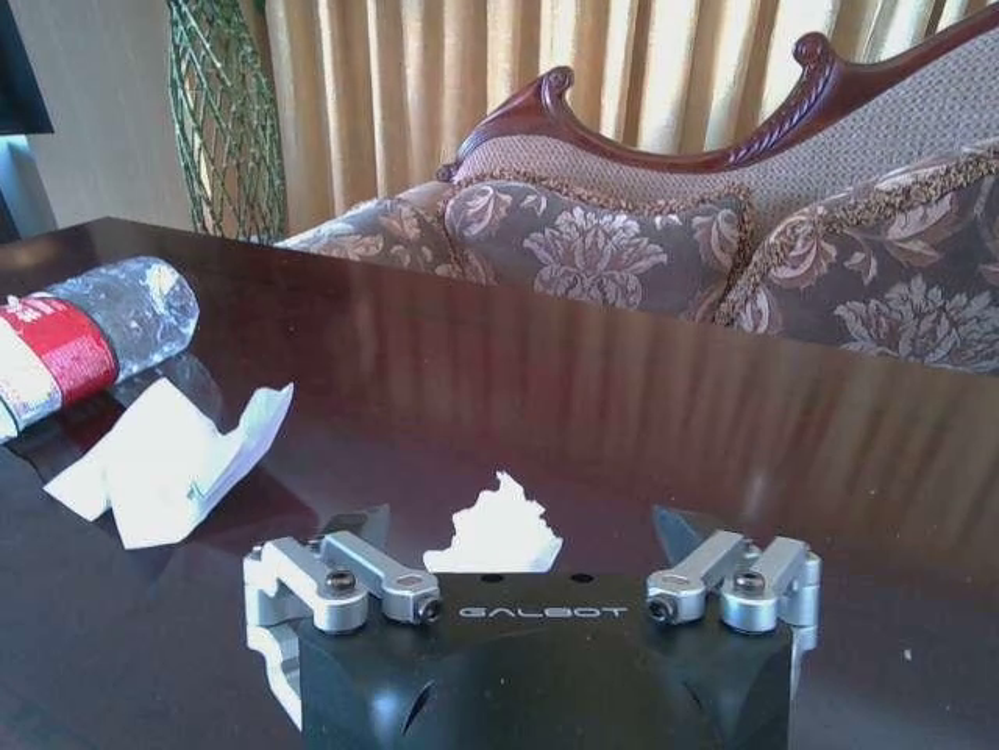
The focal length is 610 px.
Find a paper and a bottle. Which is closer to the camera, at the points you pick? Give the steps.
Paper: pixel (164, 467), depth ≈ 25.4 cm
Bottle: pixel (78, 336), depth ≈ 31.0 cm
Compare the depths: 25.4 < 31.0
Closer: paper
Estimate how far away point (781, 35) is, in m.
1.701
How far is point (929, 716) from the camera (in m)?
0.178
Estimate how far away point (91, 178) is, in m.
2.305
